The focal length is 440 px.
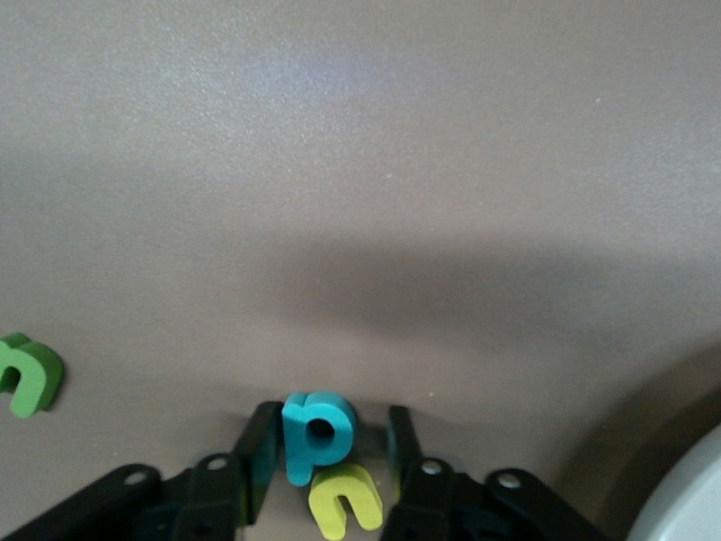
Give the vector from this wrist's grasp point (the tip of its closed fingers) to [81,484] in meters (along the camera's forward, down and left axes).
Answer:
(0.001, 0.021, 0.097)

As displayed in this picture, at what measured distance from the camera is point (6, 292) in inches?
6.01

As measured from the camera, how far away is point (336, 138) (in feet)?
0.46

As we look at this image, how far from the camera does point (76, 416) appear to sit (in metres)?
0.16

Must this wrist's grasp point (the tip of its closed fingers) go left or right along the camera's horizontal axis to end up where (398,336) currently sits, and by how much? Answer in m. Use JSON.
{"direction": "right", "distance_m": 0.023}

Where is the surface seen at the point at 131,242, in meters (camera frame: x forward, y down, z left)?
(0.148, -0.010, 0.079)

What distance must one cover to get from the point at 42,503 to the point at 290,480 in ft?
0.33

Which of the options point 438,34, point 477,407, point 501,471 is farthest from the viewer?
point 477,407

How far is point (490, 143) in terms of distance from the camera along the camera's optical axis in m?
0.14

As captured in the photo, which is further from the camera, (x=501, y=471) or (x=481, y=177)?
(x=481, y=177)

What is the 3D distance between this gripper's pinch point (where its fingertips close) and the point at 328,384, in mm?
22

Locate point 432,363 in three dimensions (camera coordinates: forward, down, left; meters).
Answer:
(0.151, 0.032, -0.024)

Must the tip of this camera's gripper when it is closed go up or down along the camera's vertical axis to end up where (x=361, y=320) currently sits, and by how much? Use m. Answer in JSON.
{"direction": "up", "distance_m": 0.043}

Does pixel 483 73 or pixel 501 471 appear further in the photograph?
pixel 483 73

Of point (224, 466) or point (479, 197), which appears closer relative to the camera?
point (224, 466)

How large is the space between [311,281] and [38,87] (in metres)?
0.11

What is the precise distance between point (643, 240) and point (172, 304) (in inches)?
6.27

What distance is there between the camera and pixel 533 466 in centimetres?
15.5

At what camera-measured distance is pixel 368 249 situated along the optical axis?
145 millimetres

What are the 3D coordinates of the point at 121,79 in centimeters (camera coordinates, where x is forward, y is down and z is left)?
(13.9, -6.2, 7.8)

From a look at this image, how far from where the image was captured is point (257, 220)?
14.5 centimetres

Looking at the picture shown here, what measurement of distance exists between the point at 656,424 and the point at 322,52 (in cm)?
16.7

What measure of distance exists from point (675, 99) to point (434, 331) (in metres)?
0.10

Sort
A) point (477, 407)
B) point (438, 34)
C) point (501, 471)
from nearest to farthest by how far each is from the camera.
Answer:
point (501, 471) < point (438, 34) < point (477, 407)

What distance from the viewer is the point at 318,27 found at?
0.13 metres

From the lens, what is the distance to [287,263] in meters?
0.15

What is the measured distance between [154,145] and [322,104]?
5.7 centimetres
